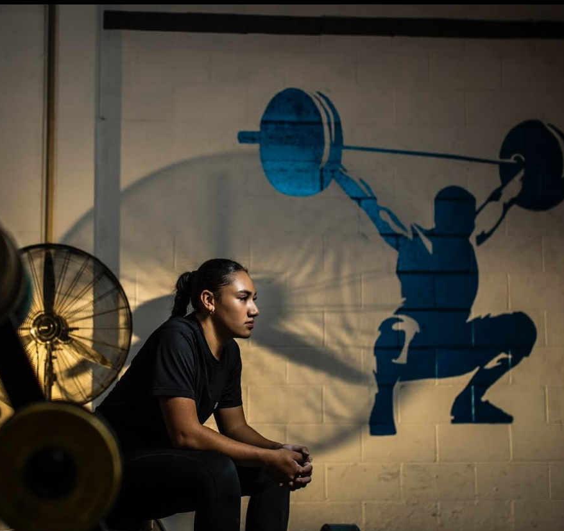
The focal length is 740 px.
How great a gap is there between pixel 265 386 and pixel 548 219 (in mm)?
1725

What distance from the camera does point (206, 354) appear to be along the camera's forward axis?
8.19ft

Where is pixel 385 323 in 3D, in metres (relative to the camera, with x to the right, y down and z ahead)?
(0.54, 0.30, 3.79)

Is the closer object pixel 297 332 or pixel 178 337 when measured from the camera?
pixel 178 337

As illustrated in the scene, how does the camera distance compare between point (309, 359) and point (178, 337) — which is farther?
point (309, 359)

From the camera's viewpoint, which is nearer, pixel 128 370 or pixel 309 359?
pixel 128 370

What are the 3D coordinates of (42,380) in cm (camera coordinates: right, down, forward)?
(-107, 52, 329)

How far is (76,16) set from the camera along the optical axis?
3.79 m

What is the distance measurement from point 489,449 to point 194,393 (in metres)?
2.03

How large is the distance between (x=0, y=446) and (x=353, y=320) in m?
2.45

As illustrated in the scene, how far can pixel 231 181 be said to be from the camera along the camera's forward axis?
150 inches

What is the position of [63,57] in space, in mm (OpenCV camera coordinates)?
(-1122, -1068, 3771)

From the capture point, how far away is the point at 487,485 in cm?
373

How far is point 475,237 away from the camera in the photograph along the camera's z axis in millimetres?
3860

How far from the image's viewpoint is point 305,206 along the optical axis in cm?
383

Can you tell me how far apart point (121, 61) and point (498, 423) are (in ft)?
8.88

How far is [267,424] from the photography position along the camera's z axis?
12.2 feet

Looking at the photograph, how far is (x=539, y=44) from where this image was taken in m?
3.97

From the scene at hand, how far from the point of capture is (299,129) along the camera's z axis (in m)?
3.85

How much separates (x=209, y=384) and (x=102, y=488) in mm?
963

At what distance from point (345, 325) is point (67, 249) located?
1434mm
